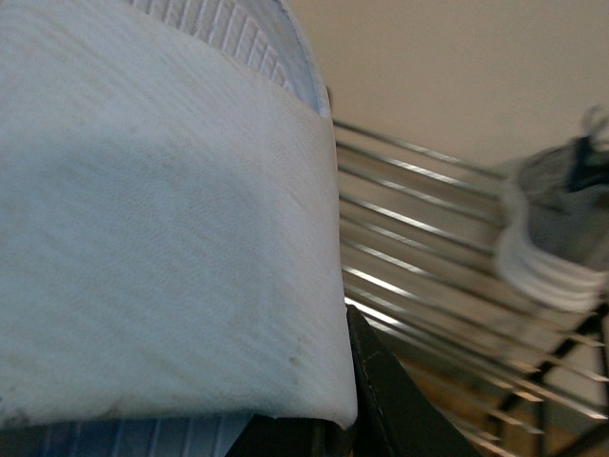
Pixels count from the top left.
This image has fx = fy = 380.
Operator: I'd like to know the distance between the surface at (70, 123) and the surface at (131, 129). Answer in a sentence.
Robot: The straight-line distance between the surface at (70, 123) and the surface at (131, 129) is 1.0 cm.
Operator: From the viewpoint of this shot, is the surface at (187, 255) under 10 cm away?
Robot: Yes
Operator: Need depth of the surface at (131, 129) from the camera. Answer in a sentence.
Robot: The estimated depth of the surface at (131, 129) from the camera is 6.4 cm.
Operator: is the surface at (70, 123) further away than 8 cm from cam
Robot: No
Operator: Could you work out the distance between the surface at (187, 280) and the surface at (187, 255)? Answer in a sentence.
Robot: As the crow flies, the surface at (187, 280) to the surface at (187, 255) is 0.4 cm.
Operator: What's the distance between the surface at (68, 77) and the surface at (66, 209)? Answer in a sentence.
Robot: The segment joining the surface at (68, 77) and the surface at (66, 209) has a length of 2.3 cm.
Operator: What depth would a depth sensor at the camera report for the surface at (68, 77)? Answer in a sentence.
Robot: In camera coordinates, the surface at (68, 77) has a depth of 6.4 cm.
